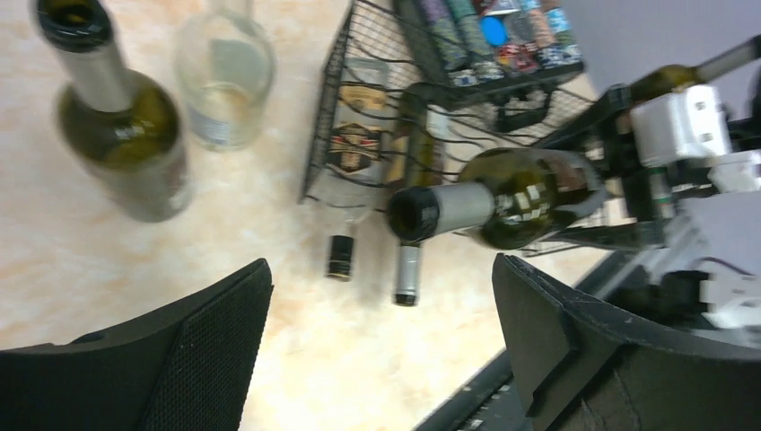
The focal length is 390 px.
L/R offset from the fingertips to the rack seen at [358, 118]: left by 3.4 cm
remaining stroke from fingertips to the rack seen at [358, 118]: 30.7 cm
